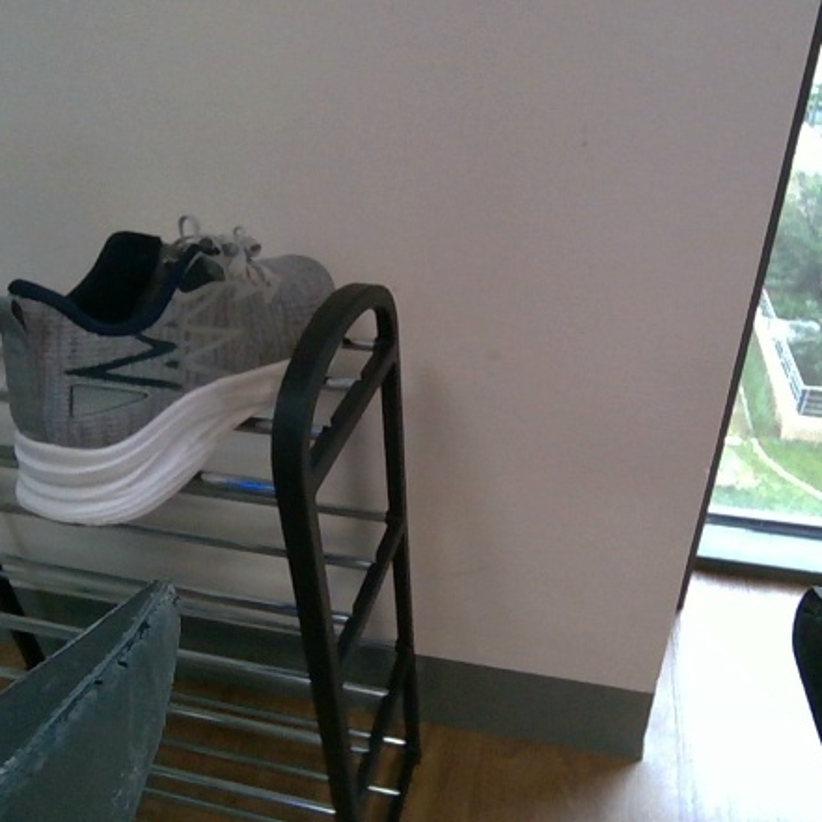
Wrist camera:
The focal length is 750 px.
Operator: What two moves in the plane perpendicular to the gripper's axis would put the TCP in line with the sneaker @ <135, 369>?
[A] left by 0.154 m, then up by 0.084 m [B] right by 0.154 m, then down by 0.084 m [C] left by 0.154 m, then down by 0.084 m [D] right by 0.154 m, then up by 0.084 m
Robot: [C] left by 0.154 m, then down by 0.084 m
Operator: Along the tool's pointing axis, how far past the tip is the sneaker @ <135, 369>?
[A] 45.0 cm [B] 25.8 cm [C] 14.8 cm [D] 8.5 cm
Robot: [B] 25.8 cm
